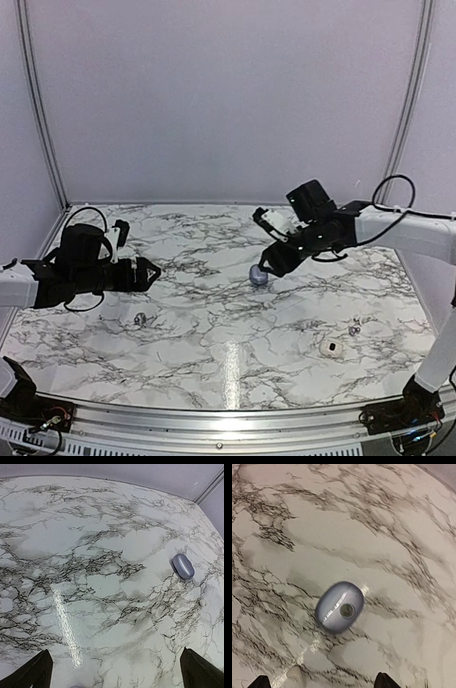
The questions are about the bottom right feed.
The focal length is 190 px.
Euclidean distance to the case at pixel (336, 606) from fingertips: 4.6 inches
